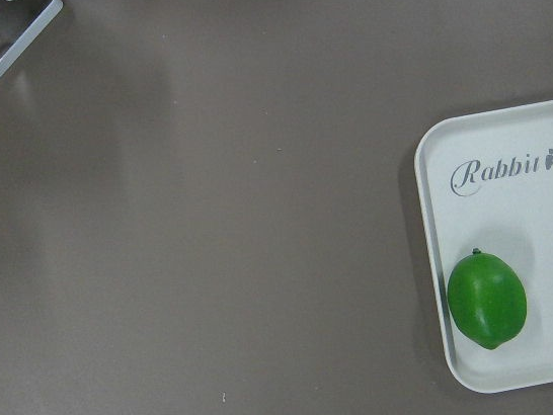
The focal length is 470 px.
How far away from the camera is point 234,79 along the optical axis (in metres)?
0.374

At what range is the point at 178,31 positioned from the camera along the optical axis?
0.371 meters

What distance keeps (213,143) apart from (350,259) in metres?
0.145

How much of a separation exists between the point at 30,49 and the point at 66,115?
5.9 centimetres

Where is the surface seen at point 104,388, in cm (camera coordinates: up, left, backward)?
(-14.7, 13.9, -37.7)

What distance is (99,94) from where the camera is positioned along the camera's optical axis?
0.371 metres

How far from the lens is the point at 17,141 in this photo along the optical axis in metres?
0.370

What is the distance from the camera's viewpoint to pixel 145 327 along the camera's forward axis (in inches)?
14.85

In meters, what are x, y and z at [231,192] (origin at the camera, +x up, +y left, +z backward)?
(0.012, 0.036, -0.376)

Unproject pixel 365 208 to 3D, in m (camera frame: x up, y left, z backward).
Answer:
(0.000, -0.071, -0.380)

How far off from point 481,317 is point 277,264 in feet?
0.514

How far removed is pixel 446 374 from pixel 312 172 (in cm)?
19.8

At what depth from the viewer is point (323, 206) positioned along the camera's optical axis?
14.92 inches

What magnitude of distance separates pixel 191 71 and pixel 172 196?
10.0cm

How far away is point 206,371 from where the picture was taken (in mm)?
380

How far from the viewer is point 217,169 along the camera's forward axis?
1.232 ft

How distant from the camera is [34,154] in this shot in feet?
1.215

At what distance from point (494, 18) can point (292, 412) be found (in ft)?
1.169
